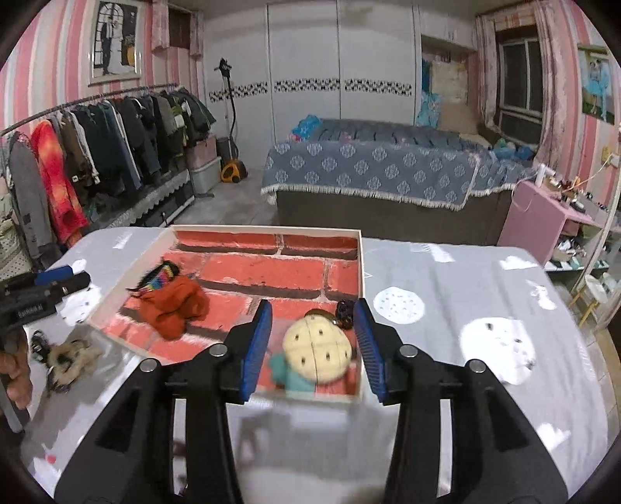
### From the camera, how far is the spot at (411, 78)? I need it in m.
It's about 2.38 metres away.

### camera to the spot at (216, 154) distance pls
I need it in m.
Its depth is about 2.88 metres.

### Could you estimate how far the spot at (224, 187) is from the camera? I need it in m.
Somewhere near 2.80 metres.

